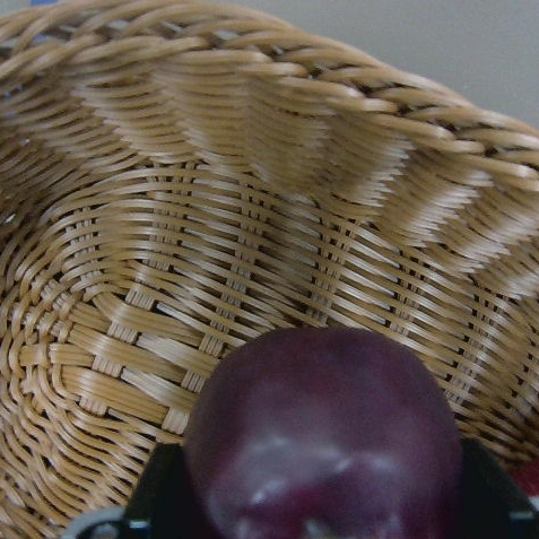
Prompt: Checking: how far is the dark purple apple near (322,435) from my camera right now? Answer in cm.
Response: 13.0 cm.

Prompt: Operator here: in the gripper camera, should I jog up or down to aim at the dark purple apple near (322,435)?
Response: Up.

